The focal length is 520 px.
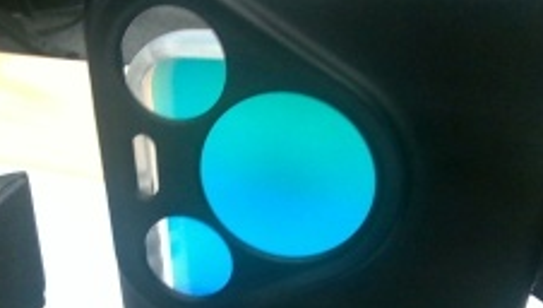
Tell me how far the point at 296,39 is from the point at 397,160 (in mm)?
26

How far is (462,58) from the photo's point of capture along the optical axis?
8.4 centimetres

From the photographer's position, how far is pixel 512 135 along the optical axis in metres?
0.087

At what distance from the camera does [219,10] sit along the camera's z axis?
70mm

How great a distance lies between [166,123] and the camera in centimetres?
8.9

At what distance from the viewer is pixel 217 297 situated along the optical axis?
100 millimetres

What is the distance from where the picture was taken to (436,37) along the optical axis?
0.272 feet

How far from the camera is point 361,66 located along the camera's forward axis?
0.085m

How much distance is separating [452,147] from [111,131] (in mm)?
58

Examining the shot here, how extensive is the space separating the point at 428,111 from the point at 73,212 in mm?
190

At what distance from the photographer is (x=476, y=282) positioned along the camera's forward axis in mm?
87

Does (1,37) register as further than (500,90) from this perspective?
Yes

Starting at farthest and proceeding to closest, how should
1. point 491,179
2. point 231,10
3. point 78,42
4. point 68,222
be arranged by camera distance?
point 78,42 → point 68,222 → point 491,179 → point 231,10

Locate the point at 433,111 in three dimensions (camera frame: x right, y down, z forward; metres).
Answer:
(0.026, -0.007, 0.086)

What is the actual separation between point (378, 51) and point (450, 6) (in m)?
0.012

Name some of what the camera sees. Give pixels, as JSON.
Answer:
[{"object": "black phone case", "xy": [344, 275]}]

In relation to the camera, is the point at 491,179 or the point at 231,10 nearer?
the point at 231,10

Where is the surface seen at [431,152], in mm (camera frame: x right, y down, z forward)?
(27, 0, 89)
